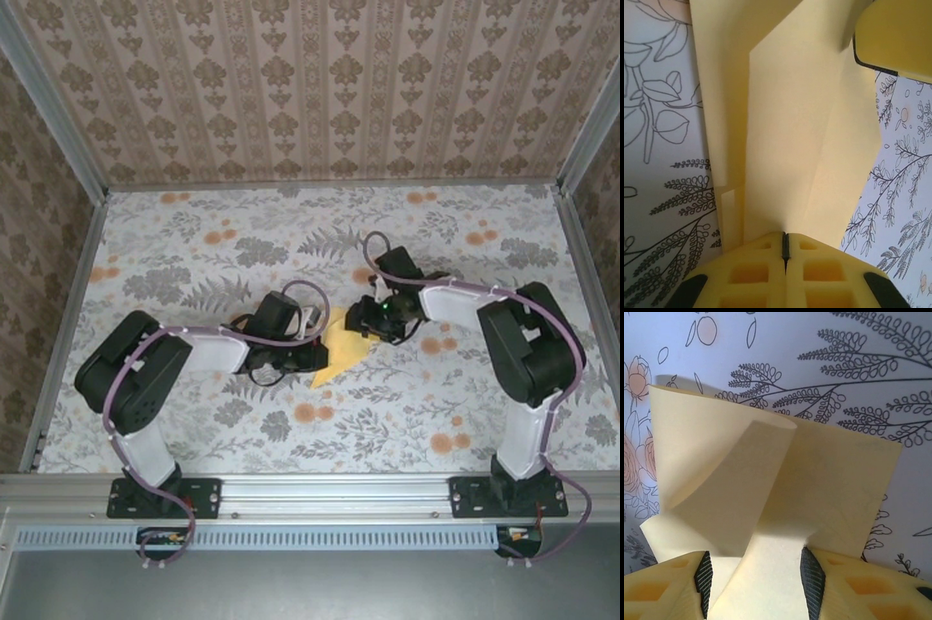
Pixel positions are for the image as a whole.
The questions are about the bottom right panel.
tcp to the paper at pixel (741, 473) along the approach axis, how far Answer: The paper at pixel (741, 473): 0.014 meters.
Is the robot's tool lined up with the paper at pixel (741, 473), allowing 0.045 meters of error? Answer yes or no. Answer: Yes.
